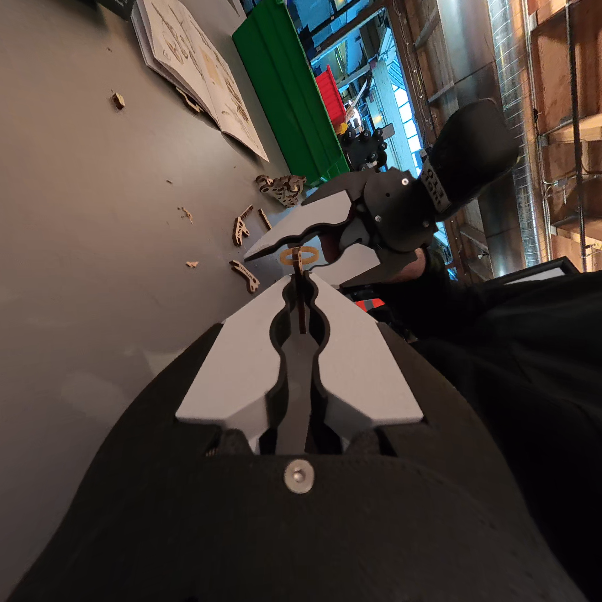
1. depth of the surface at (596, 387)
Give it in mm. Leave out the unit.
198
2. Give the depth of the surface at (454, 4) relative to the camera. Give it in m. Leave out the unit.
3.029
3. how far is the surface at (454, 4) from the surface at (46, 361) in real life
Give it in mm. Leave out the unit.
5018
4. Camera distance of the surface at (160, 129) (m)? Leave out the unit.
0.178
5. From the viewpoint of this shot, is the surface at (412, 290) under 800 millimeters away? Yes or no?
yes
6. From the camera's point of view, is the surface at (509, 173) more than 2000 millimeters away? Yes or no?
yes
